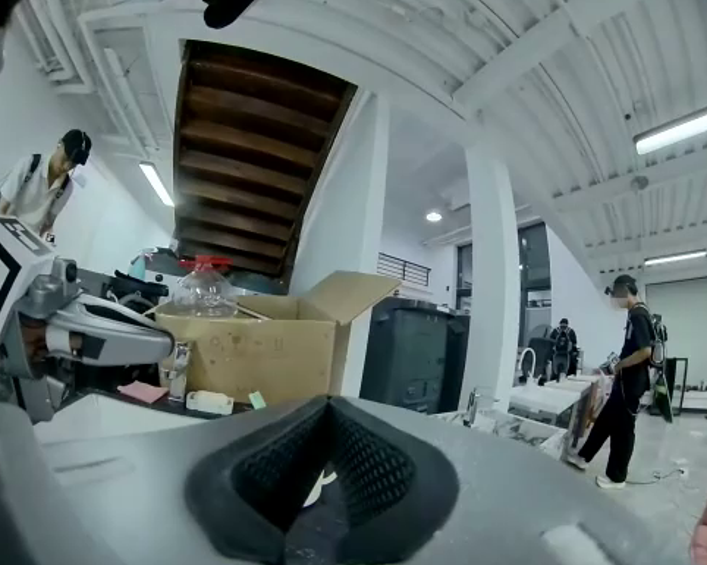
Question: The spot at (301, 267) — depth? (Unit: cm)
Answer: 217.1 cm

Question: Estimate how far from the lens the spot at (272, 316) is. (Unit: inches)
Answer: 41.5 in

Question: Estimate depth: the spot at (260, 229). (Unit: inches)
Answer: 81.7 in

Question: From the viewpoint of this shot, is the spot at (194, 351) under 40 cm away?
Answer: no

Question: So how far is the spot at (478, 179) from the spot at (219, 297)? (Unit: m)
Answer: 1.747 m

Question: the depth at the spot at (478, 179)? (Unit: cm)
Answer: 143.1 cm

